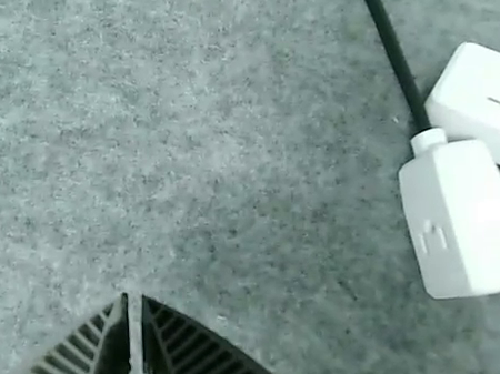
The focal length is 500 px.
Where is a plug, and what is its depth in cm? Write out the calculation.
Pixel: (465, 232)
Edges: (436, 129), (482, 294)
Span in the image = √((482 - 436)² + (294 - 129)²) = 171 px
Real span ≈ 5.5 cm
Depth = focal length × real span / span in the image = 500 × 5.5 / 171 = 16.1 cm
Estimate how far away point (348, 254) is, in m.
0.181
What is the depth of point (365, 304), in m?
0.179
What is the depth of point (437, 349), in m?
0.179
